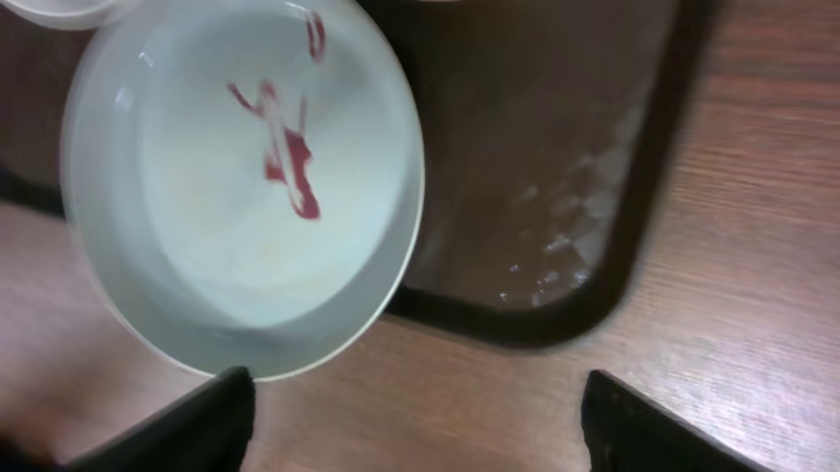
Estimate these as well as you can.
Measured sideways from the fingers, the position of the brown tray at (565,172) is 6 cm to the right.
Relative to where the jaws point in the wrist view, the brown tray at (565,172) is 2 cm up.
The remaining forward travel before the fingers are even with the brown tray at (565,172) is 10 cm.
